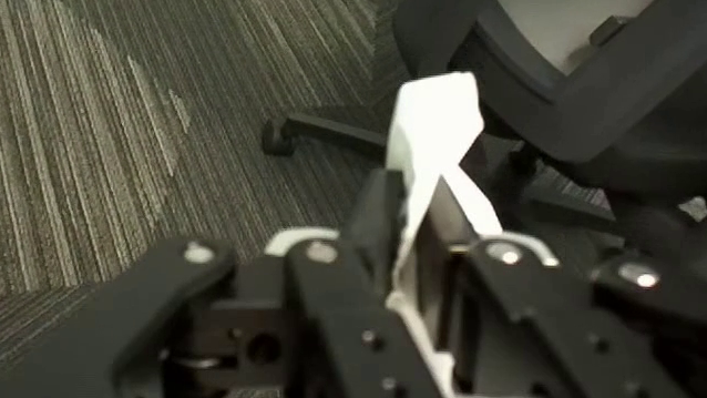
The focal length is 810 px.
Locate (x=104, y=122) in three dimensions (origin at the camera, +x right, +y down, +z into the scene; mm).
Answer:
(-395, -120, 1251)

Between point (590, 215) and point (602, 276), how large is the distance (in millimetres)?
1263

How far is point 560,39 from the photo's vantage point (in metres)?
0.858

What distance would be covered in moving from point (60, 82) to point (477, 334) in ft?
4.132

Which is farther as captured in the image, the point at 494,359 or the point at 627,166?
the point at 627,166

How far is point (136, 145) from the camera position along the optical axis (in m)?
1.247

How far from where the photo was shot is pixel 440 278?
0.471ft

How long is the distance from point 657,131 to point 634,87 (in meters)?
0.101

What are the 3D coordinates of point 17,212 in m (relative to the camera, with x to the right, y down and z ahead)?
(-0.464, 0.020, 1.081)

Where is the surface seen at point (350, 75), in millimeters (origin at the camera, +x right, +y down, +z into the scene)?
(-7, -240, 1581)

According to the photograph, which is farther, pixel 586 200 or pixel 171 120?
pixel 586 200

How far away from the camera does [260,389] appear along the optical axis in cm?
12.4

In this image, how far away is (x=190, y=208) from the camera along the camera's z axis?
1.206 metres

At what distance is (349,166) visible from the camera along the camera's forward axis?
1.405 meters

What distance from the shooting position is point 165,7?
150.6cm

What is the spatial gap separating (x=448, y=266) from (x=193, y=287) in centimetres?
4.5

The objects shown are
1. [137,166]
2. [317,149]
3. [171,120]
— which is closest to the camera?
[137,166]

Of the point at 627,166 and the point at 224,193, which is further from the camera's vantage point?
the point at 224,193

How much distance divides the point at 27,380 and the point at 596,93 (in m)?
0.786

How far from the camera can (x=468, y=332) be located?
0.440 feet

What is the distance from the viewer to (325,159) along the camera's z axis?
1396mm

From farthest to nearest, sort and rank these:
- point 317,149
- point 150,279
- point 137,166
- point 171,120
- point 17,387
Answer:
1. point 317,149
2. point 171,120
3. point 137,166
4. point 150,279
5. point 17,387

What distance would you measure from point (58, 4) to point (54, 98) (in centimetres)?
24.3
